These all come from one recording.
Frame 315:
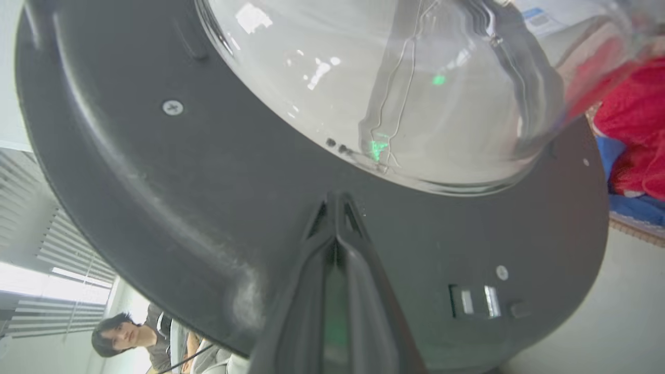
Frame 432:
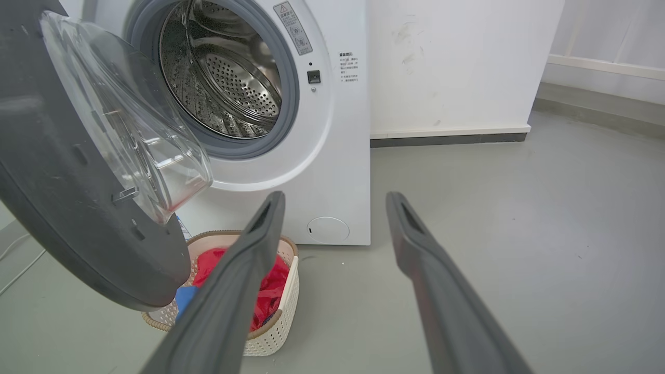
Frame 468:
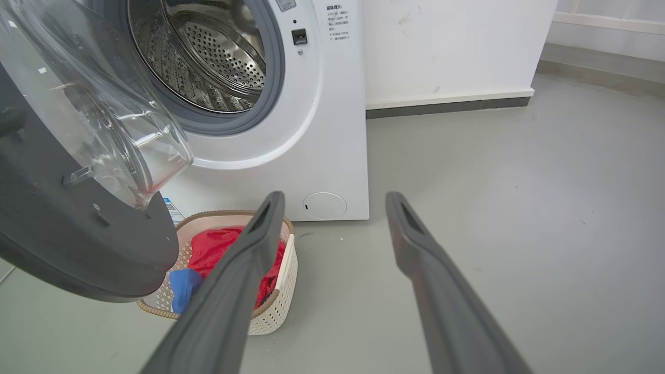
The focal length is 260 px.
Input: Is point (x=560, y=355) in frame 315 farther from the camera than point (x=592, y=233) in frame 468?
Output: No
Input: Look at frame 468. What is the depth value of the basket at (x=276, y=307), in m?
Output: Approx. 0.455 m
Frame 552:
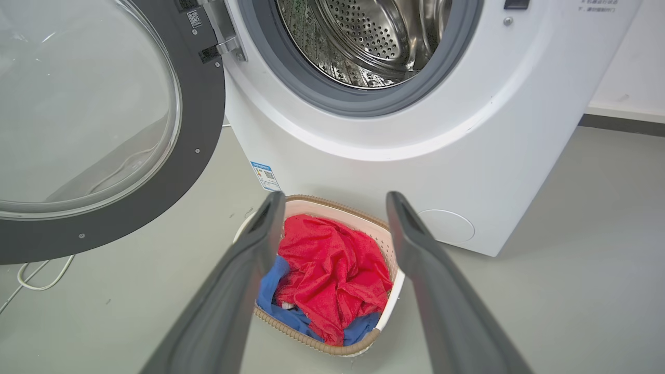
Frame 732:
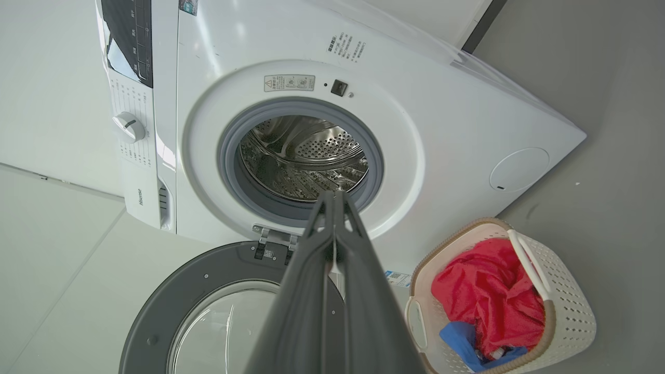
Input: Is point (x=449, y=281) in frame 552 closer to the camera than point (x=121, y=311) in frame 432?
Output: Yes
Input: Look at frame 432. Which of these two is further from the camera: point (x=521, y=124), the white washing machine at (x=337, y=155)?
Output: Point (x=521, y=124)
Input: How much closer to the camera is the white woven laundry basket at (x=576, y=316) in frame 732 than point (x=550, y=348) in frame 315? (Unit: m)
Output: 0.106 m
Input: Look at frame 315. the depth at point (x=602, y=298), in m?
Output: Approx. 0.397 m
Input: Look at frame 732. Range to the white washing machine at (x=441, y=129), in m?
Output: Approx. 0.439 m
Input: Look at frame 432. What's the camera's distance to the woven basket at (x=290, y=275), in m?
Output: Approx. 0.492 m
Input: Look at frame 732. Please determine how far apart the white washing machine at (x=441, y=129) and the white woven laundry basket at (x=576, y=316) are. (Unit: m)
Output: Approx. 0.338 m
